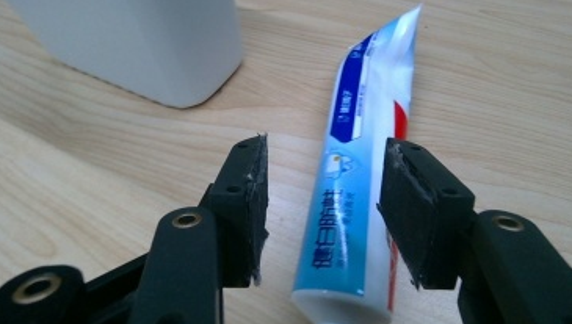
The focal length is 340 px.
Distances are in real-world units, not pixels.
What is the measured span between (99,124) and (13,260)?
86mm

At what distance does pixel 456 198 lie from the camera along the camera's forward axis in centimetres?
7.0

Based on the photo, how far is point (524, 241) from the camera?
0.061 meters

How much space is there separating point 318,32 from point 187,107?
11.7 centimetres

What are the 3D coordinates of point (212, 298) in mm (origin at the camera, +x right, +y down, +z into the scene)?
(-11, 20, 52)

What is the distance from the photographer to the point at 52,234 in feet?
0.569

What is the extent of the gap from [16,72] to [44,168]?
103 millimetres

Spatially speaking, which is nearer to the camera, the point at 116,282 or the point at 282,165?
the point at 116,282

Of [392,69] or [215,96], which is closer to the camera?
[392,69]

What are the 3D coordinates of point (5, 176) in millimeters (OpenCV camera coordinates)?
(-158, 8, 196)

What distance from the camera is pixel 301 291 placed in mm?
116

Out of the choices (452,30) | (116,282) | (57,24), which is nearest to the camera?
(116,282)

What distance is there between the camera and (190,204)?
7.01 inches

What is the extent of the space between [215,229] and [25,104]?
0.232 m

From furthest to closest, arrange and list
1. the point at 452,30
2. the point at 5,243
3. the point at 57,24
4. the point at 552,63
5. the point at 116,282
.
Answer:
the point at 452,30, the point at 552,63, the point at 57,24, the point at 5,243, the point at 116,282

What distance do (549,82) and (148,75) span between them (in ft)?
0.826

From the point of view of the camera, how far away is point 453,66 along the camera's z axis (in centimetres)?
22.8

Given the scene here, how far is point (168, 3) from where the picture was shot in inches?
6.31

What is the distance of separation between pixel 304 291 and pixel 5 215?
166 millimetres

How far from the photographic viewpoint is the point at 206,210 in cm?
7.3

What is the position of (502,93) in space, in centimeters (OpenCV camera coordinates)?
(13.8, -4.4, 21.0)

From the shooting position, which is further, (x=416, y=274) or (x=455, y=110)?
(x=455, y=110)

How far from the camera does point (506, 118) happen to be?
19.9 cm
